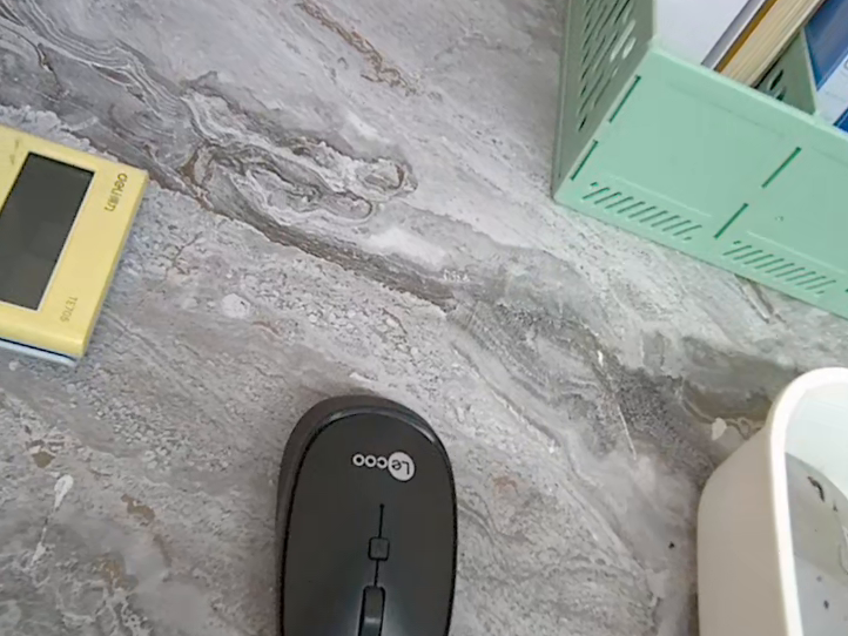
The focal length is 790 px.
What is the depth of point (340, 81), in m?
0.371
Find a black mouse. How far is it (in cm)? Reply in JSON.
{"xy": [364, 512], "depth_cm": 24.5}
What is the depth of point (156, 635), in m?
0.236
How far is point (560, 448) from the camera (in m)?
0.317
